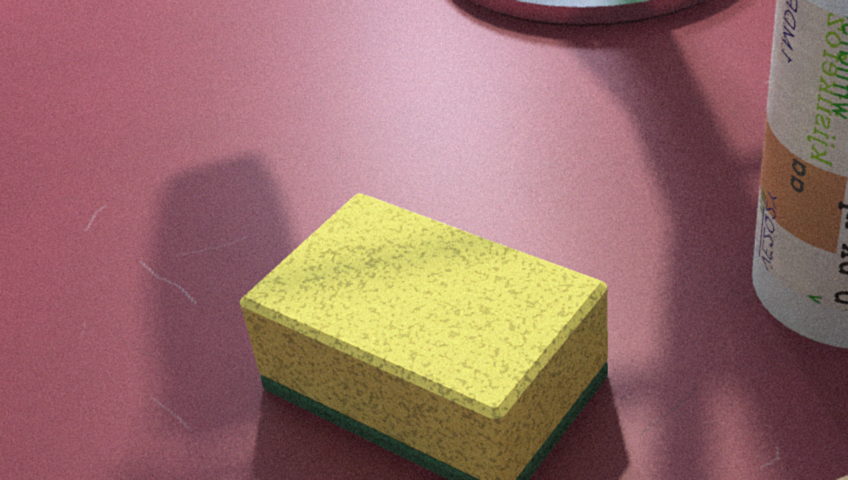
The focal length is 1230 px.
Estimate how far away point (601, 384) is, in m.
0.36
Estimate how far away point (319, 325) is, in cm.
33.8
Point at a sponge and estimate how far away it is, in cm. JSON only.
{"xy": [430, 340], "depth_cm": 32.9}
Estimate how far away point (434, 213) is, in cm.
43.0
